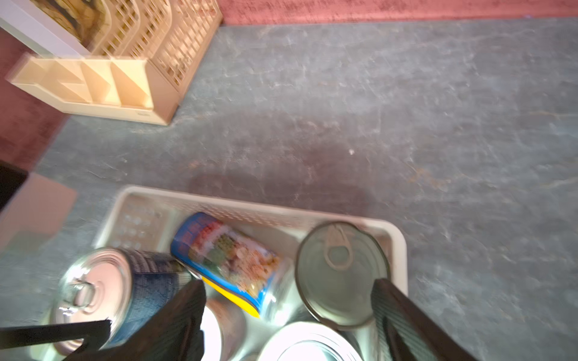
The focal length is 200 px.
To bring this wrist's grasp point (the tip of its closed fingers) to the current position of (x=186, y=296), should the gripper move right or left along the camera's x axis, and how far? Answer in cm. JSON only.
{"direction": "left", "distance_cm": 4.2}

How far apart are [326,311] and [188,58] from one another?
0.498 metres

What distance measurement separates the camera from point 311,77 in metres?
0.386

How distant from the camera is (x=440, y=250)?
24.6 centimetres

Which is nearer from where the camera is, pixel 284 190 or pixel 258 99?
pixel 284 190

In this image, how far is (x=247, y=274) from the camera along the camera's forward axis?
0.215 meters

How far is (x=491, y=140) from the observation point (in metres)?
0.281

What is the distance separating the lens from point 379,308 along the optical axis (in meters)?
0.089

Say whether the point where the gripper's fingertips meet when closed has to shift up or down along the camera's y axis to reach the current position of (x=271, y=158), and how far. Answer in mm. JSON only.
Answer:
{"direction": "up", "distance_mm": 80}

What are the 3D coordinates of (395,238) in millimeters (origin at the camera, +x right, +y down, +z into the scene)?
(101, 52, 186)

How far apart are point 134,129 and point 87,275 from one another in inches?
12.48

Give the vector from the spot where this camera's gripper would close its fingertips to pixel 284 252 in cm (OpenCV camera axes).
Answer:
(-0.2, 4.6, 18.2)

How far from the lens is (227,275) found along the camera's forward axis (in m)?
0.218

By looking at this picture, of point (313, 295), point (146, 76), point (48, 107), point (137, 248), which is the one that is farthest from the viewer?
point (48, 107)

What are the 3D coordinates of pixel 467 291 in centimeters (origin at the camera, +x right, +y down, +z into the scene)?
(20.4, 12.0, 22.7)

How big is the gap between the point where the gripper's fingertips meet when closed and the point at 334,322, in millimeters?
84

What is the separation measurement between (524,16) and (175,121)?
65.0 centimetres

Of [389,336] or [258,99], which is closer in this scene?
[389,336]

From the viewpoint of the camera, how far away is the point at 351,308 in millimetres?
152

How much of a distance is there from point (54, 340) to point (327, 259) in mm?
197

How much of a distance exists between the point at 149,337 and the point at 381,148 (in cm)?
32.0

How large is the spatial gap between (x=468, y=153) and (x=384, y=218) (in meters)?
0.147

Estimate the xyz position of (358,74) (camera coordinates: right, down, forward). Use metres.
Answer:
(0.133, -0.173, 0.366)

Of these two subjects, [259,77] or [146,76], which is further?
[259,77]

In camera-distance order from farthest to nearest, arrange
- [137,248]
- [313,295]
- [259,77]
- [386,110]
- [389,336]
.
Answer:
[259,77]
[386,110]
[137,248]
[313,295]
[389,336]

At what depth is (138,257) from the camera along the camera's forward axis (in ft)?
0.707

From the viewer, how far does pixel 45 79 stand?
0.404m
